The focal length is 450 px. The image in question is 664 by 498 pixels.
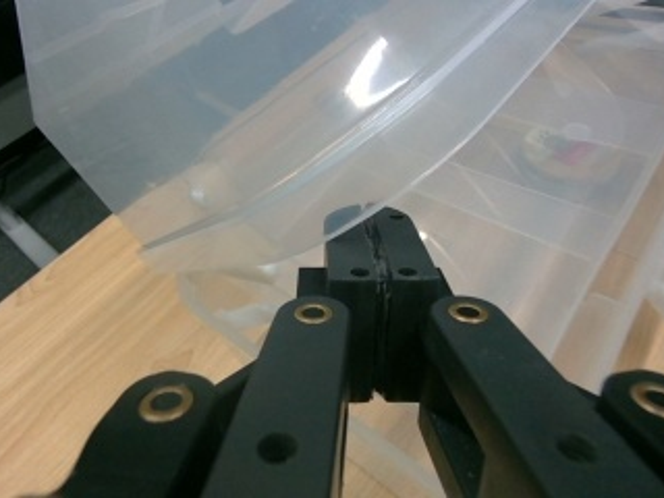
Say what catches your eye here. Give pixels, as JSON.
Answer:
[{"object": "raised lid", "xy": [306, 125]}]

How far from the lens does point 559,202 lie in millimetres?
342

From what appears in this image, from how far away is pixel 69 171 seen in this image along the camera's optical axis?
1.694 m

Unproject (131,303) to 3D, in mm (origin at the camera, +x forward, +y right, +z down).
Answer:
(348, -155, 43)

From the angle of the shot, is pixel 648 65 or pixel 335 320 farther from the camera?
pixel 648 65

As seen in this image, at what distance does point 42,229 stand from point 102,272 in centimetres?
136.6

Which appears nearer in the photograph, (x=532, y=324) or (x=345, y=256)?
(x=345, y=256)

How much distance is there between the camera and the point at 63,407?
298 mm

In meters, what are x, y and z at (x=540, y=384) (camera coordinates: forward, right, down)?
(0.060, 0.028, 0.018)

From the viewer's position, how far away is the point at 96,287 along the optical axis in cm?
36.5

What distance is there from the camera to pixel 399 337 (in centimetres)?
8.8

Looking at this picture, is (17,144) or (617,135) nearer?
(617,135)

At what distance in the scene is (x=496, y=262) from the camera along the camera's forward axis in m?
0.317

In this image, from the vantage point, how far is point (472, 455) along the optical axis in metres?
0.072

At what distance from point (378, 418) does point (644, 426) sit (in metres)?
0.221

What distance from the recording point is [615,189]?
13.47 inches

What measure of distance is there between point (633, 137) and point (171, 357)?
1.328ft

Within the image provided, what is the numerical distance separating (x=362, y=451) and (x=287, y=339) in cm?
20.6
